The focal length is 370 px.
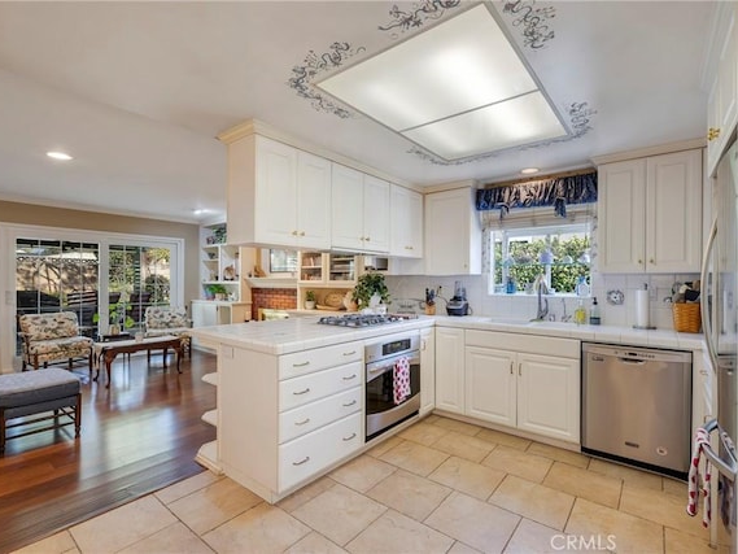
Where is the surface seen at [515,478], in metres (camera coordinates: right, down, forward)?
(0.97, 1.32, 2.40)

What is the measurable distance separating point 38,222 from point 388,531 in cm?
624

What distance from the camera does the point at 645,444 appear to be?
2.43m

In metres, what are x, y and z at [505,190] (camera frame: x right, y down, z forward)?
(1.34, -0.85, 3.57)

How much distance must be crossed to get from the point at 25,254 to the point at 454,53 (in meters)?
6.44

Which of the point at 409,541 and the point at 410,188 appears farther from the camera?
the point at 410,188

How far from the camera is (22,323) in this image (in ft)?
16.2

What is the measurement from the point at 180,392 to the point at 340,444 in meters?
2.71

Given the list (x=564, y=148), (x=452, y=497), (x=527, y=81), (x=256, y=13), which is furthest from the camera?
(x=564, y=148)

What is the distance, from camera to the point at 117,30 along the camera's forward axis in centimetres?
150

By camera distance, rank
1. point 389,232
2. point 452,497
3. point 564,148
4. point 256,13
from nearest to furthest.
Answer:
point 256,13 < point 452,497 < point 564,148 < point 389,232

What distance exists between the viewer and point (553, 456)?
106 inches

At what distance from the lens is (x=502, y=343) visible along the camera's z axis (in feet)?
9.93

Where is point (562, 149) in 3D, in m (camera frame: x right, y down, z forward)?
(1.49, -0.98, 2.81)

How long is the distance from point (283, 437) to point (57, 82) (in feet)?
7.17

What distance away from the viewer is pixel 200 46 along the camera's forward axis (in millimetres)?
1595

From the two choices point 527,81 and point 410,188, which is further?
point 410,188

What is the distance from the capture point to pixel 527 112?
7.08ft

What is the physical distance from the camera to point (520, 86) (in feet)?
6.09

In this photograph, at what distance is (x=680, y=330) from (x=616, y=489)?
122cm

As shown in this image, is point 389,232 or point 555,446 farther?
point 389,232

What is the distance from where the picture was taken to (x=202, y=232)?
282 inches

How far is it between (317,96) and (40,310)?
5818mm
